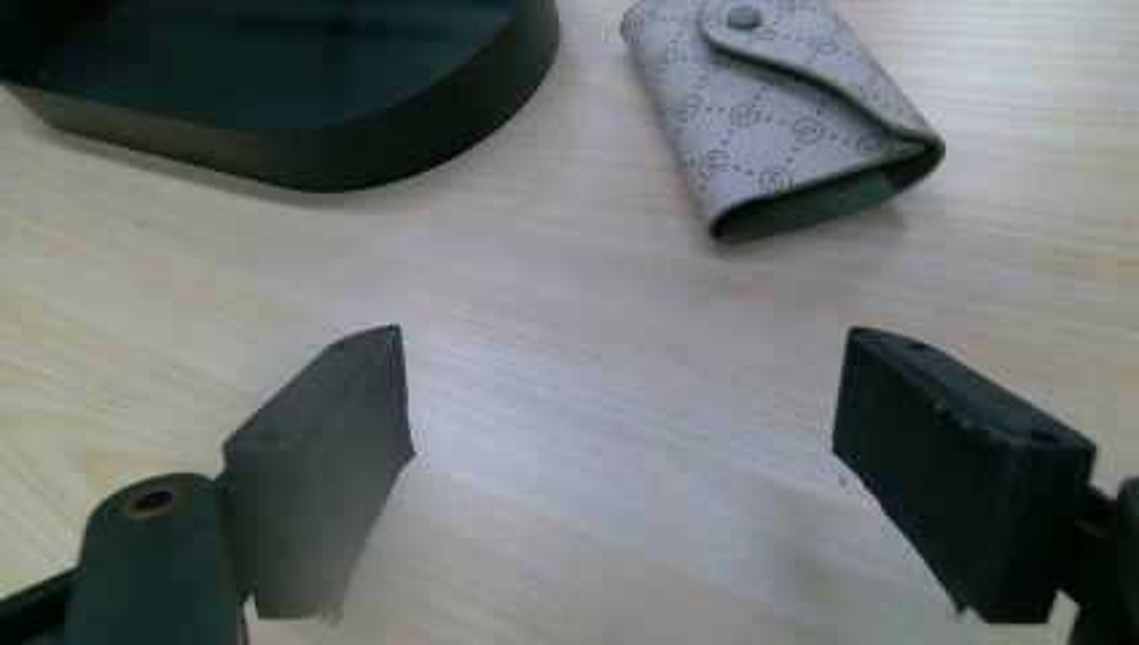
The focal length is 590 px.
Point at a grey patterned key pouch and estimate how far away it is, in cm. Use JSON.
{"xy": [804, 141], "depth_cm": 15.9}
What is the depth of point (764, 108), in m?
0.167
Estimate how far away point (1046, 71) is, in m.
0.183
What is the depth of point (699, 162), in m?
0.167
